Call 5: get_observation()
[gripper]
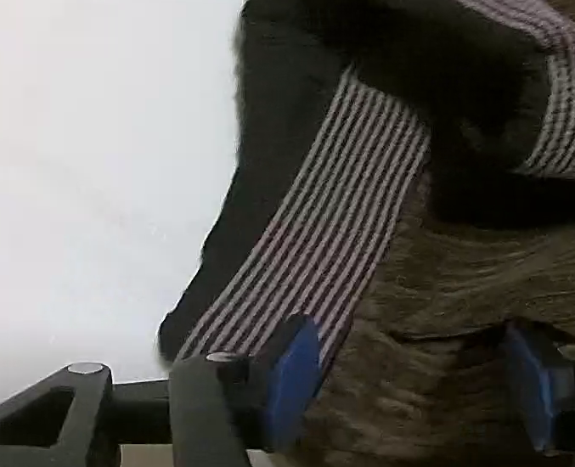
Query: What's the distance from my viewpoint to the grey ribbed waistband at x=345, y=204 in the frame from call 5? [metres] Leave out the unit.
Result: 0.178
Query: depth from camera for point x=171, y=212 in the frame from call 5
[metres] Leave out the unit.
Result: 0.212
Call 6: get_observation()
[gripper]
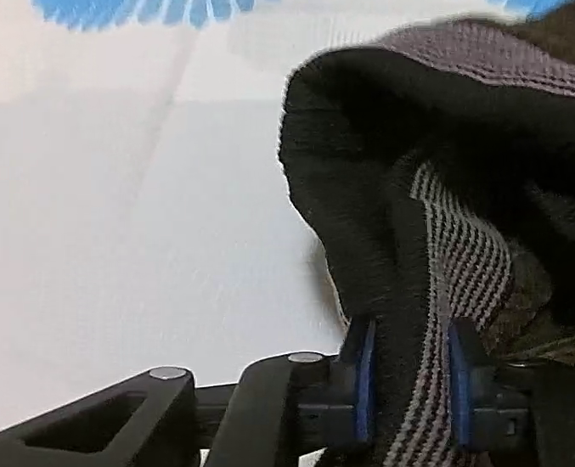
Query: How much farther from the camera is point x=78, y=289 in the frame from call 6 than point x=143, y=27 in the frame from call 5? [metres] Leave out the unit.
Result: 0.040
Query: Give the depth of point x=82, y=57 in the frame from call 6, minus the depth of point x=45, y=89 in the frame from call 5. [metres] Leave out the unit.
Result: 0.131
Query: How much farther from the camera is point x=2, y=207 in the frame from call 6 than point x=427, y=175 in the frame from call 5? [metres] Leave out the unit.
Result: 0.121
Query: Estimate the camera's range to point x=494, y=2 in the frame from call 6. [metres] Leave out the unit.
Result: 0.315
